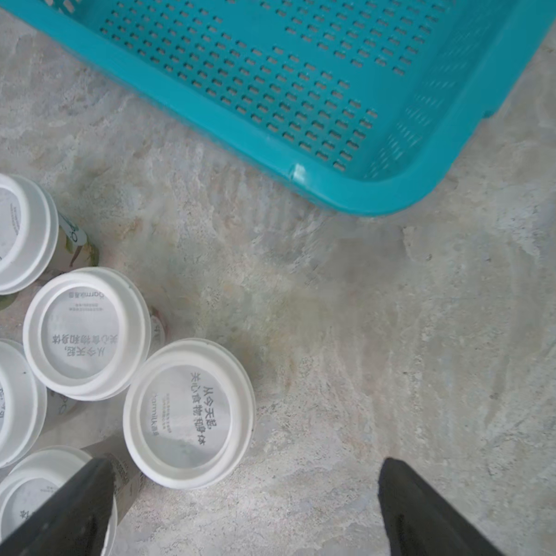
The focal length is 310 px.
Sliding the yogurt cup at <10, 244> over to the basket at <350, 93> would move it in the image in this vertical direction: up.
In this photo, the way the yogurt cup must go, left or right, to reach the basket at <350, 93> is right.
